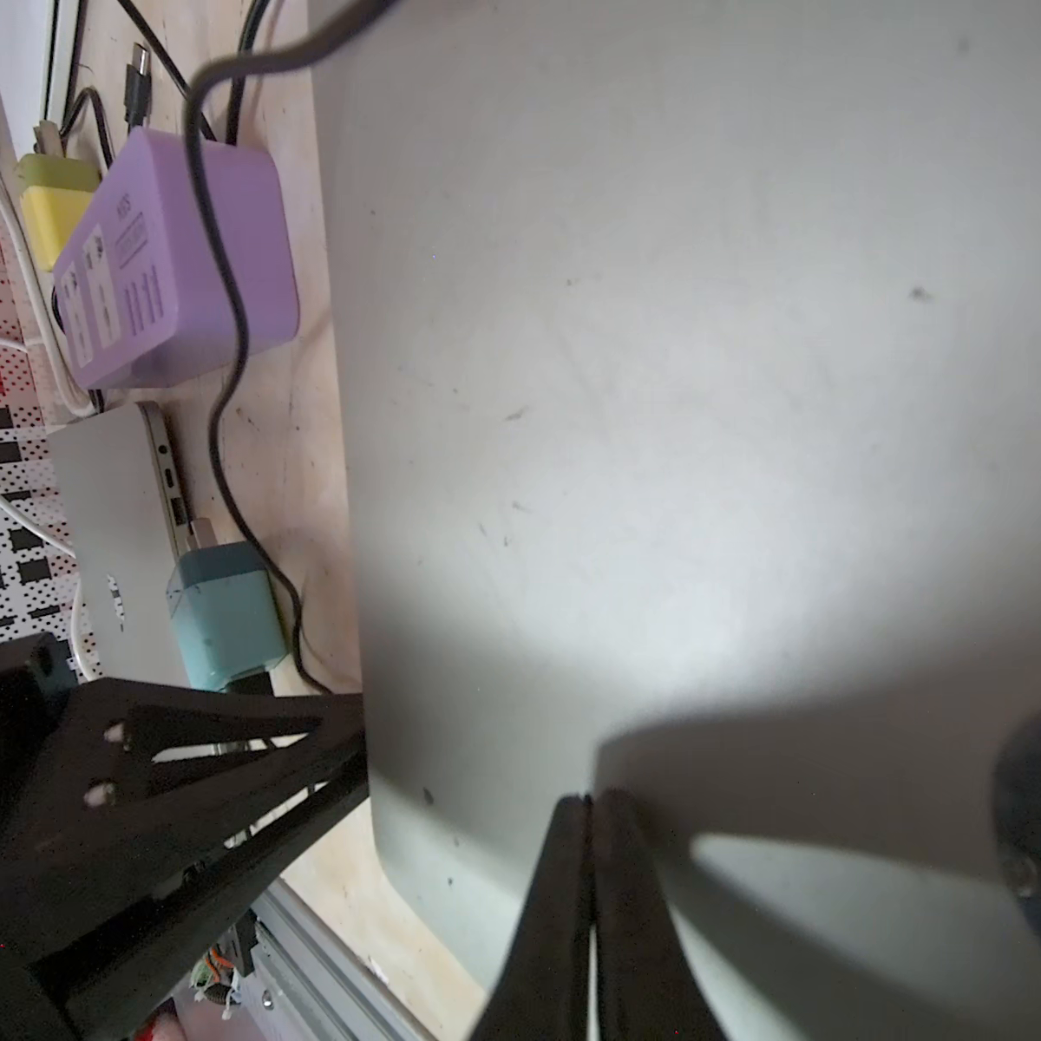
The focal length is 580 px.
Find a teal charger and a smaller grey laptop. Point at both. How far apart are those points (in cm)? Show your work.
Teal charger: at (225, 623), depth ≈ 21.2 cm
Smaller grey laptop: at (115, 461), depth ≈ 31.2 cm
Gap across the image ≈ 13.6 cm
Depth gap = 31.2 - 21.2 = 10.0 cm
Total distance = sqrt(gap across the image^2 + depth gap^2) = sqrt(13.6^2 + 10.0^2) = 16.9 cm
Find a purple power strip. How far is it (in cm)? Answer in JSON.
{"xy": [139, 291], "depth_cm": 17.0}
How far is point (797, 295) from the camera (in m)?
0.063
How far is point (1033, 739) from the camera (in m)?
0.058
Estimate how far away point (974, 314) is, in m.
0.054
